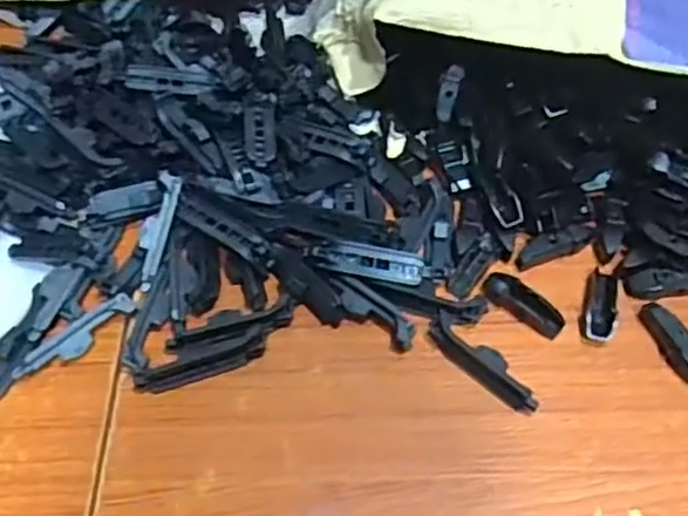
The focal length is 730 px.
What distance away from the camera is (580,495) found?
0.38 m

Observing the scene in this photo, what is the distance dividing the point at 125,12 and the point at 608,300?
39.9 centimetres

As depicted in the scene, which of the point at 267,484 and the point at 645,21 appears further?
the point at 645,21

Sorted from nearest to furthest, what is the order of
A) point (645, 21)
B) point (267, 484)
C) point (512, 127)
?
1. point (267, 484)
2. point (645, 21)
3. point (512, 127)

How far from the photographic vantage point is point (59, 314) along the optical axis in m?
0.43

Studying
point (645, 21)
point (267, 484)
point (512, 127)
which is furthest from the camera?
point (512, 127)

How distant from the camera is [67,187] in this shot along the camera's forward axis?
18.32 inches

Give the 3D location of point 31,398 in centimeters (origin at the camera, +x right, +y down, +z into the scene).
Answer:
(-17.6, 7.9, 41.6)

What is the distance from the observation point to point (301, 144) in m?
0.47

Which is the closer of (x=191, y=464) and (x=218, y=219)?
(x=191, y=464)

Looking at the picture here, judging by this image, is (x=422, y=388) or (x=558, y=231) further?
(x=558, y=231)

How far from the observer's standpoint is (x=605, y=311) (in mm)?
423

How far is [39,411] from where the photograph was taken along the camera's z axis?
412mm

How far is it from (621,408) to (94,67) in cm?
40.5

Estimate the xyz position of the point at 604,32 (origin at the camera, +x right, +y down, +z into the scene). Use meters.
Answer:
(0.152, -0.132, 0.422)

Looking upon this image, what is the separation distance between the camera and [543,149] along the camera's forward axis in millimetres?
469

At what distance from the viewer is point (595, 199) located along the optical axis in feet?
1.55

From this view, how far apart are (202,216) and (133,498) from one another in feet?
0.56

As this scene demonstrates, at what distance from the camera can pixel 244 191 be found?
0.45 m

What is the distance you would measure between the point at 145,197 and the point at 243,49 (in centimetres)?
12.5

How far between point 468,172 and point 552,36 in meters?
0.10

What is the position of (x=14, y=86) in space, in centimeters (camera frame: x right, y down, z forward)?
(-23.0, -12.0, 51.6)

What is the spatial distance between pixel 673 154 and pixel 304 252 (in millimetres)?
239
